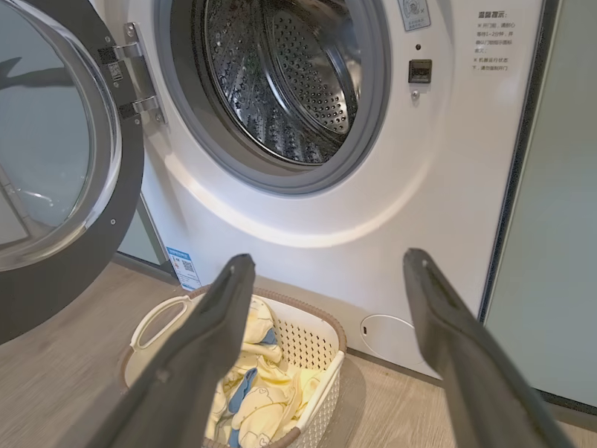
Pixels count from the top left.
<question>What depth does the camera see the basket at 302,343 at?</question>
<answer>59.2 cm</answer>
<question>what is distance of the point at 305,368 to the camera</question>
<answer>58.5 cm</answer>
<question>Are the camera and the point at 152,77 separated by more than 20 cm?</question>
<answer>Yes</answer>
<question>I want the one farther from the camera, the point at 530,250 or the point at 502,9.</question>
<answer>The point at 530,250</answer>
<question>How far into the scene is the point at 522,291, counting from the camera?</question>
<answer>39.1 cm</answer>
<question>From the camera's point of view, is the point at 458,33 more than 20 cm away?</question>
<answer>Yes</answer>
